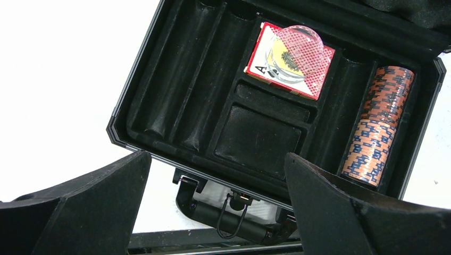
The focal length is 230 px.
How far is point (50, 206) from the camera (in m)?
0.066
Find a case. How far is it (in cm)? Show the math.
Pixel: (216, 123)
Endpoints: (142, 46), (420, 143)
Apparent size = √((420 - 142)² + (143 - 46)²) = 294 px
Actual size ≈ 31.6 cm
Depth = focal length · actual size / apparent size = 230 · 31.6 / 294 = 24.7 cm
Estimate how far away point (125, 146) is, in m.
0.236
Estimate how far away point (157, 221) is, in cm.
28.4
